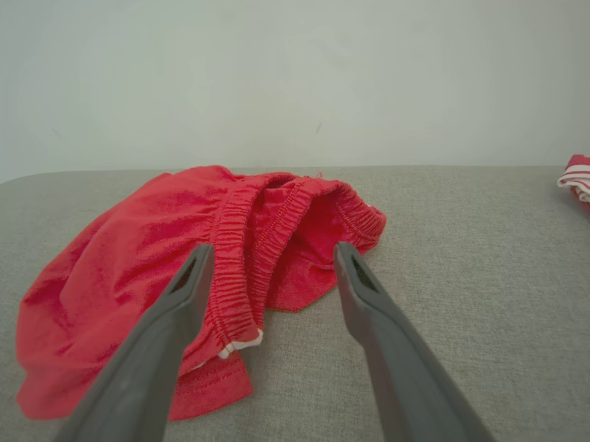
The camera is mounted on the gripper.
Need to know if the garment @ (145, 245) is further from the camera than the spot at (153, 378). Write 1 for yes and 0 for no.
1

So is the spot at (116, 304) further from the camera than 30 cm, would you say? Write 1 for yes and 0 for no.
0

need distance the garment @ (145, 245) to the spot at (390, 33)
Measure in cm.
44.5 cm.

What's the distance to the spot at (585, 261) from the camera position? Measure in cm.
20.7 cm.

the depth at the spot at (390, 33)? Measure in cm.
43.9 cm.

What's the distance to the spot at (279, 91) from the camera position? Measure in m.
0.508 m.

